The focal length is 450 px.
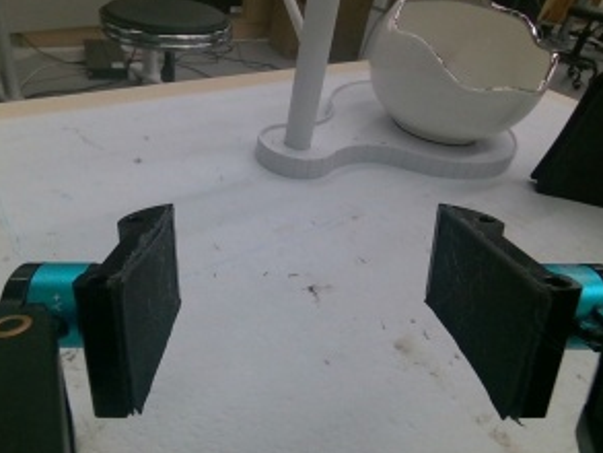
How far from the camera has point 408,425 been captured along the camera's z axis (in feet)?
0.600

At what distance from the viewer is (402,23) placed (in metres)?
0.369

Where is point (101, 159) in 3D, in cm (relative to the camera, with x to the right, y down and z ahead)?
(-13.7, -4.6, 29.5)

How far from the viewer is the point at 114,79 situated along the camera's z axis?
6.599 ft

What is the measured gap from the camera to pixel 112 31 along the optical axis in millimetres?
1014

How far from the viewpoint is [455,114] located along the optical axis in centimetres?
33.8

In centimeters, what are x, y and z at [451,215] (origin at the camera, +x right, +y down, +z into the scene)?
(3.4, -0.3, 10.6)

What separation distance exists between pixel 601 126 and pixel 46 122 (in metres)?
0.404

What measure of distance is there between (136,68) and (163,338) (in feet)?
7.141

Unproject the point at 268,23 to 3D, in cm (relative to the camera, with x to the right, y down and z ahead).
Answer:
(-20.9, -125.9, 277.6)

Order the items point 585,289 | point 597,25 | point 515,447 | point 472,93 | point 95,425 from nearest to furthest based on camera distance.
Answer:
point 585,289 → point 95,425 → point 515,447 → point 472,93 → point 597,25

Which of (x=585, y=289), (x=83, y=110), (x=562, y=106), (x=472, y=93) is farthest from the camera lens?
(x=562, y=106)

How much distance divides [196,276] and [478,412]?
14.3cm

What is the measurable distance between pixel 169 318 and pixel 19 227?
18.2 cm

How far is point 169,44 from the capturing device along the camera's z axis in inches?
39.63

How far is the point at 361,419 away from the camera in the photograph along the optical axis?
0.593 ft

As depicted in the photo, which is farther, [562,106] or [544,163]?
[562,106]

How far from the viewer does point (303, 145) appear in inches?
12.91

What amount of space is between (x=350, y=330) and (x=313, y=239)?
0.223 feet

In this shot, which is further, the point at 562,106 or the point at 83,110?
the point at 562,106

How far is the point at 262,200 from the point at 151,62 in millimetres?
1900

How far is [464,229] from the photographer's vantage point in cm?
9.9

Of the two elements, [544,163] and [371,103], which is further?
[371,103]
